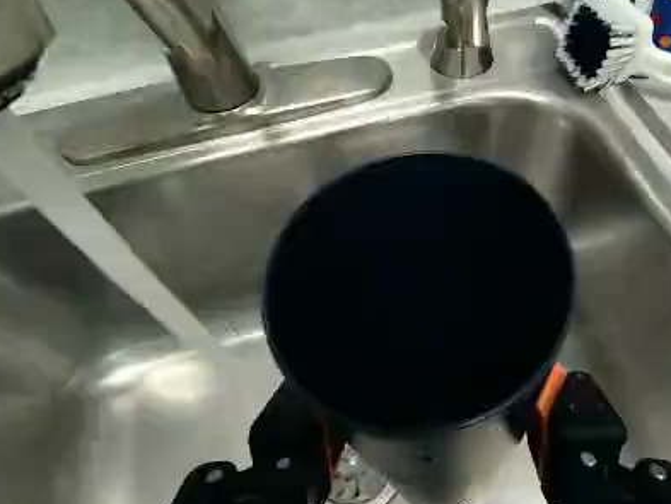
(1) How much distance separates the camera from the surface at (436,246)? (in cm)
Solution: 14.7 cm
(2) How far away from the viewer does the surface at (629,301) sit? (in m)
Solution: 0.275 m
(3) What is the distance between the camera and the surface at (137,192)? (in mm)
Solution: 359 mm
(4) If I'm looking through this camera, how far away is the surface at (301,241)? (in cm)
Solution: 12.5 cm
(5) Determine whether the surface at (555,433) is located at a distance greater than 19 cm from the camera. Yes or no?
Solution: no
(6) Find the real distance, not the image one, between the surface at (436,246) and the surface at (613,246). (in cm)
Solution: 22.6 cm
